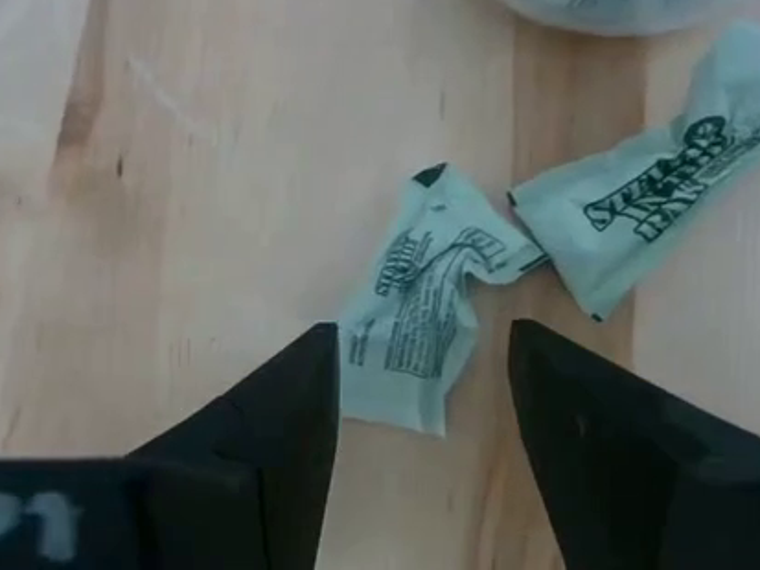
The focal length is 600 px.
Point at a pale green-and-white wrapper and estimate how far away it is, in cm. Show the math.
Position in the image: (405, 320)
Edges: (362, 418), (487, 201)
Span in pixels = sqrt((487 - 362)^2 + (418 - 201)^2) = 250 px
Actual span ≈ 4.6 cm
Distance from the camera = focal length * actual span / span in pixels = 600 * 4.6 / 250 = 11.0 cm
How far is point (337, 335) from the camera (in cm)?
11.1
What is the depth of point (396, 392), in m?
0.109
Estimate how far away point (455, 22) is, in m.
0.128
